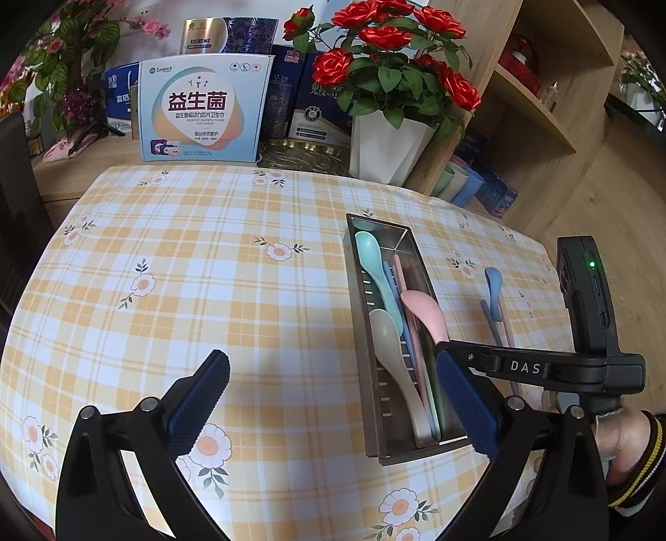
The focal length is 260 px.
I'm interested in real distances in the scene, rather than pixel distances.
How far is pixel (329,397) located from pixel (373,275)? Around 15.3 cm.
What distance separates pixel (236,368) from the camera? Around 20.5 cm.
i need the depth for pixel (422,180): Around 50.5 cm.
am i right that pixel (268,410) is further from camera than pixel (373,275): No.
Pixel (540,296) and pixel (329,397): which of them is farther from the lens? Pixel (540,296).
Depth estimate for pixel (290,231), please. Around 34.0 cm.
